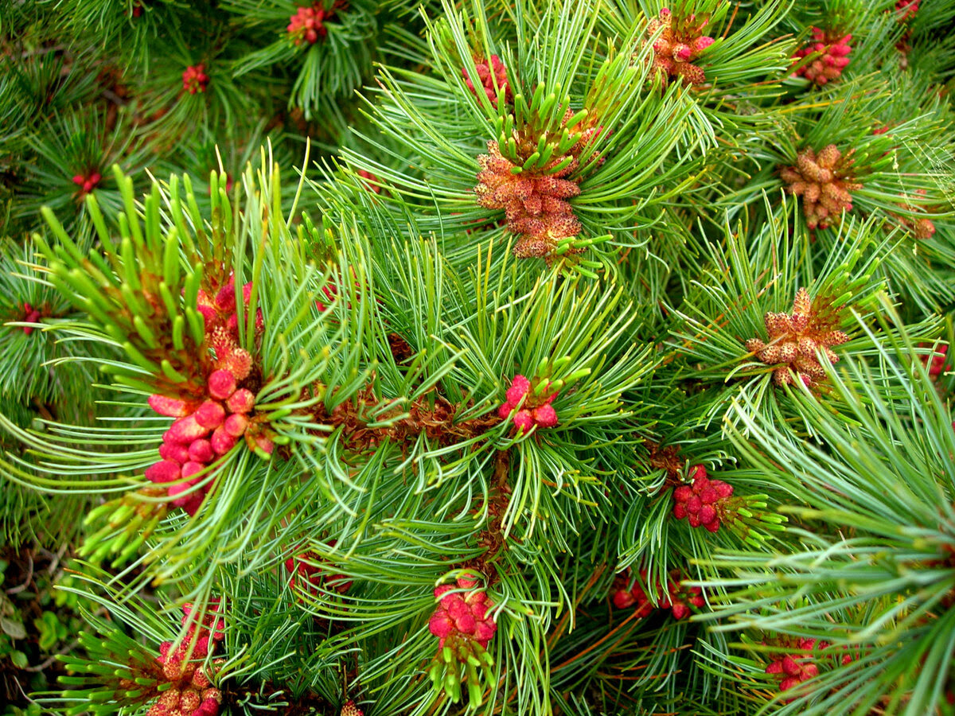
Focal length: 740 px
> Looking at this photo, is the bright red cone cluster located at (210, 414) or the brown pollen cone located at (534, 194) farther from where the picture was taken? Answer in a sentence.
The brown pollen cone, it's more distant.
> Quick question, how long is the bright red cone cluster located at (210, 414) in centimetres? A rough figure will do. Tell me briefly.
Around 6 centimeters long.
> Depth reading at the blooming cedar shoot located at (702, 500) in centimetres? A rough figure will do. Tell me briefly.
26 centimeters or so.
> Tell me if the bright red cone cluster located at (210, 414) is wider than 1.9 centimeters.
Yes
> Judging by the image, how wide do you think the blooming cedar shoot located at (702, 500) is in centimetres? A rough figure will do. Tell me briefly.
Something like 2 centimeters.
